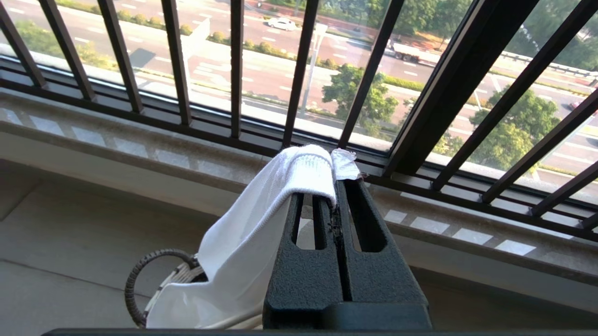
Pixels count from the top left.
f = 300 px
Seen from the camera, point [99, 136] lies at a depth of 76.5 centimetres.
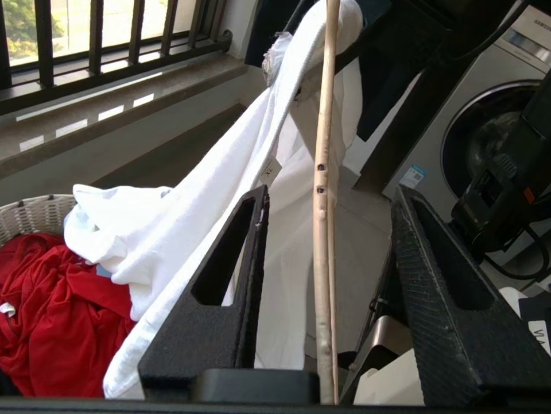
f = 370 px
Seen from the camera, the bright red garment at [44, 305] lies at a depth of 50.2 centimetres.
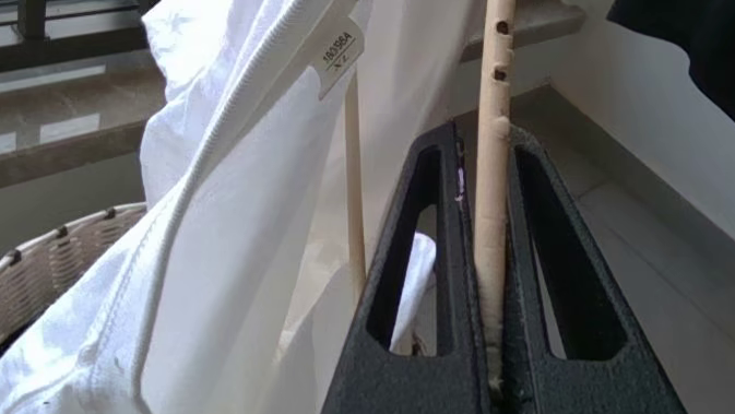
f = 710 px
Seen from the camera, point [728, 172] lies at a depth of 127.3 centimetres.
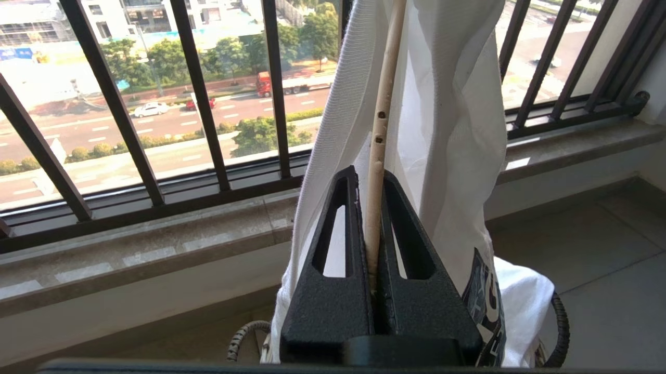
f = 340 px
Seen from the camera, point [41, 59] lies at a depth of 49.9 centimetres.
